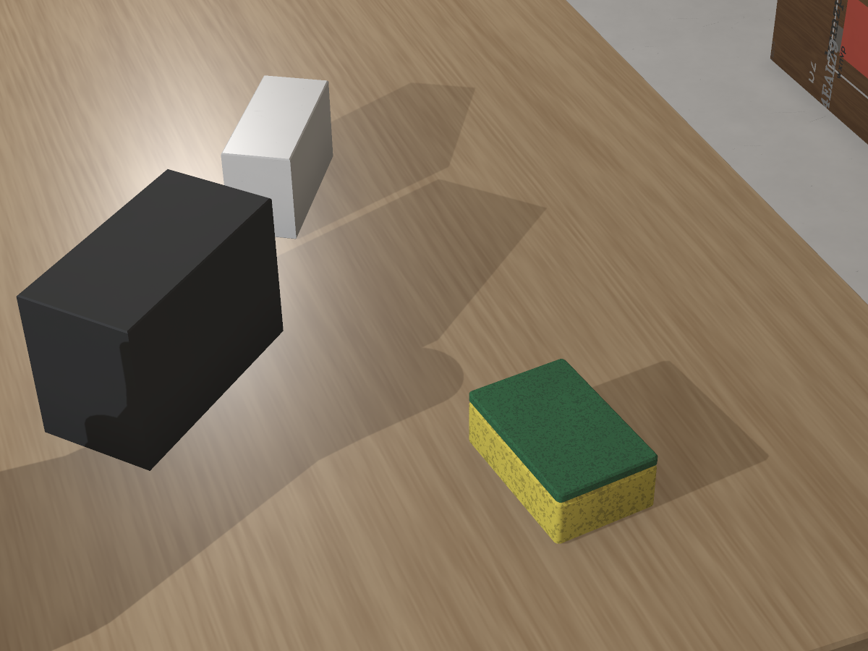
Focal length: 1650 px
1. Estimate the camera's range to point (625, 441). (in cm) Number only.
80.3
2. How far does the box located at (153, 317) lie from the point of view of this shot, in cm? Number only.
80.3
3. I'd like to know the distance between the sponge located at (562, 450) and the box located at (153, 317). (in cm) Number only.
20.9
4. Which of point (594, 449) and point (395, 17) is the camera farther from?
point (395, 17)
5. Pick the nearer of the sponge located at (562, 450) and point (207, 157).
sponge located at (562, 450)
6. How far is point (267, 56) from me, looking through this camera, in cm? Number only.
118.8
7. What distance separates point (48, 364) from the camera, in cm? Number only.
83.0
